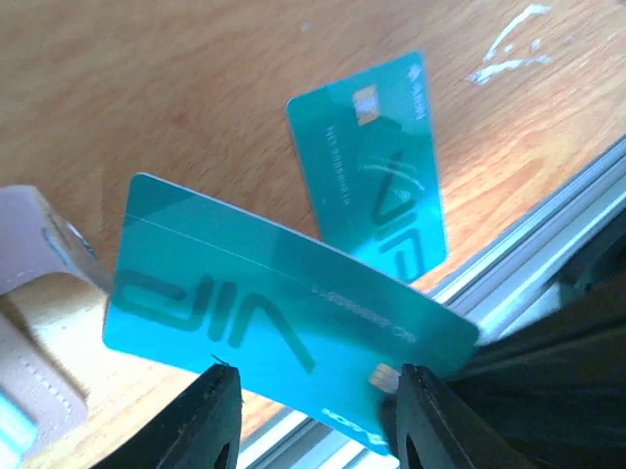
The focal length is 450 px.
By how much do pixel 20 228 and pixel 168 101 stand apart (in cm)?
4.5

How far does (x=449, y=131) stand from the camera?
16.4cm

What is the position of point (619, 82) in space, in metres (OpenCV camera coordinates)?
(0.150, -0.075, 0.214)

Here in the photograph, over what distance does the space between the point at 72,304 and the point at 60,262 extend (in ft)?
0.040

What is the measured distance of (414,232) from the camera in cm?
17.1

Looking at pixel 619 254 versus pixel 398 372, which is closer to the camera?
pixel 398 372

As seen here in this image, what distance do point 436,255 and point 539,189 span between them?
6.8cm

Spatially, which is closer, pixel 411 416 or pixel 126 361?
pixel 411 416

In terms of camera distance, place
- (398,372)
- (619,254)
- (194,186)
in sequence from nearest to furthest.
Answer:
(398,372)
(194,186)
(619,254)

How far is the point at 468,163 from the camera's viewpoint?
17.5 centimetres

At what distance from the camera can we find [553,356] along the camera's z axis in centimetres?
8.1

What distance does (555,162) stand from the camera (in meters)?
0.206

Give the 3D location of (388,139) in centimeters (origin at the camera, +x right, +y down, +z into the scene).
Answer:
(2.6, -3.2, 15.0)

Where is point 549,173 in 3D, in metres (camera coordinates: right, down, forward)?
(0.111, -0.029, 0.206)

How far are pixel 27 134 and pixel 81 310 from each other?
0.046 m

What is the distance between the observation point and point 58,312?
4.43 inches

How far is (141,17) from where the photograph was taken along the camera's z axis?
3.99 inches

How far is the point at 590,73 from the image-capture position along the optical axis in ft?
0.652

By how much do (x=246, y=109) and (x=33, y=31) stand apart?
0.050 metres

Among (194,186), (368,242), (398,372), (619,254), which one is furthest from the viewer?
(619,254)

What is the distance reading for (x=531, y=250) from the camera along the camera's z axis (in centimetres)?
23.2

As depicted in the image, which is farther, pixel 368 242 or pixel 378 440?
pixel 368 242
